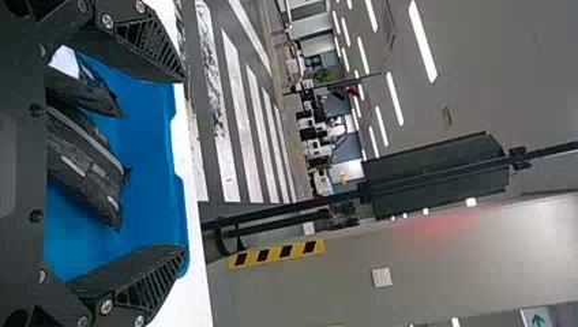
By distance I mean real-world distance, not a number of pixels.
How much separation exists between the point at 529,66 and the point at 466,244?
5.095ft

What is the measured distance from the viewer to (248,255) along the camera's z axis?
241.1 centimetres

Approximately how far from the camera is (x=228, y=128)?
10.309 feet

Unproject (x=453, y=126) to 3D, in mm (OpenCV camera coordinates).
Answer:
(2198, -499, 4058)

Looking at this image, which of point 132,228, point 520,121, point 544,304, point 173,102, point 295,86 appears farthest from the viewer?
point 295,86

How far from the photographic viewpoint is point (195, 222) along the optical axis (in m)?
0.53

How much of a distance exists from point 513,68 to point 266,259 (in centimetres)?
269.5

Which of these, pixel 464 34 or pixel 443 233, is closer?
pixel 443 233

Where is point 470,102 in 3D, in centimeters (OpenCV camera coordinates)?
(208.2, -69.7, 345.3)

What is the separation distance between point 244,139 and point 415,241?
2243 millimetres

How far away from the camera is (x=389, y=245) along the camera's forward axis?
86.89 inches

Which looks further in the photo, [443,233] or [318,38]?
[318,38]

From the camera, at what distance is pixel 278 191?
4893 mm

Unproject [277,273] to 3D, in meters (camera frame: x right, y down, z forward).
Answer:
(-0.127, 0.874, 2.323)

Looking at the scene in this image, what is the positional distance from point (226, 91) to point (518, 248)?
9.834 feet

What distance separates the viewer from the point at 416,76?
5048mm

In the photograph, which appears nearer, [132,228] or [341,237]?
[132,228]

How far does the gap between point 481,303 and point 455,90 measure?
2.66 m

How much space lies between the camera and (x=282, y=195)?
5198 mm

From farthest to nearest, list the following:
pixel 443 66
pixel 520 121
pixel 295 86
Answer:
pixel 295 86, pixel 443 66, pixel 520 121

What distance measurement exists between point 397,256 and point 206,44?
2667mm

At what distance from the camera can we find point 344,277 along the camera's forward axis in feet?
7.31

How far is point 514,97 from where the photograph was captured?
265.4 cm
